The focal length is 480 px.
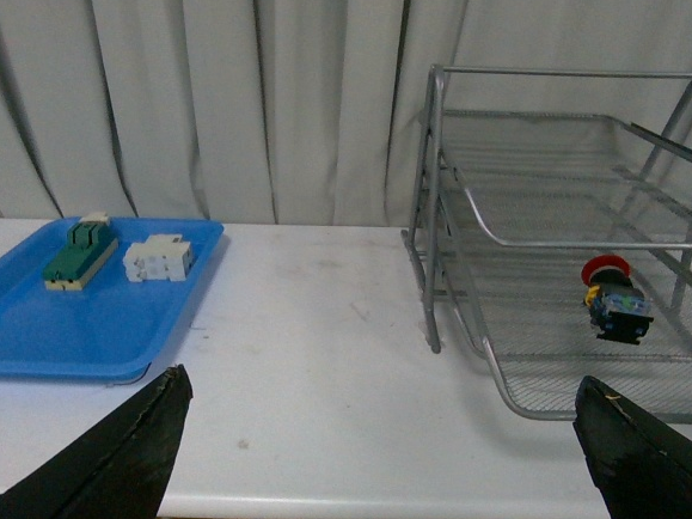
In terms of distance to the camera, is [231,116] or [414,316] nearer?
[414,316]

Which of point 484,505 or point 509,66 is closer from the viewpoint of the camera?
point 484,505

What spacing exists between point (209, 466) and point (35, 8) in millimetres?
578

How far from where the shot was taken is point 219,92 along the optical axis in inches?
24.65

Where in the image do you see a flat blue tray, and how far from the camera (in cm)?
(22,337), 49.7 cm

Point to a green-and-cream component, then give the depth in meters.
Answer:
[79, 256], 0.595 meters

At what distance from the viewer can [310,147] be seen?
0.673 m

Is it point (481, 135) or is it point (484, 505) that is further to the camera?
point (481, 135)

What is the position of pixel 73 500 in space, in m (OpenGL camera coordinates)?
(-0.037, -0.033, -0.062)

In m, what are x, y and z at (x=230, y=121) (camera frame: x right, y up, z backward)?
(-0.158, 0.188, -0.648)

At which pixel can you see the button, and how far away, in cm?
(616, 298), 37.3 cm

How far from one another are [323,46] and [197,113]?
0.189 metres

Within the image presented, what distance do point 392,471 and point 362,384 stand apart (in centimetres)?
9.8

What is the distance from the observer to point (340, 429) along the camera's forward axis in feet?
1.326

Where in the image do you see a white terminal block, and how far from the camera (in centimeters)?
[159, 258], 58.6 centimeters

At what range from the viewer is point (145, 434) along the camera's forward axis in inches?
3.10

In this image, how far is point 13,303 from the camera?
1.802ft

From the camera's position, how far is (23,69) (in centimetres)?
60.9

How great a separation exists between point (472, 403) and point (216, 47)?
0.509 metres

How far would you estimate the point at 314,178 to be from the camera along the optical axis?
702mm

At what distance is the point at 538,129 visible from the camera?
0.655 m
